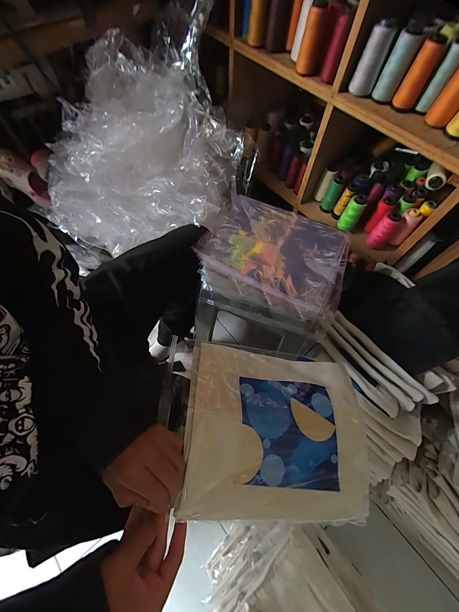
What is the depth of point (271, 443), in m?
0.37
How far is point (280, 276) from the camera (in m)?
0.56
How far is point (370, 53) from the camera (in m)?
0.49
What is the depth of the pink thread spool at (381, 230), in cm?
72.7
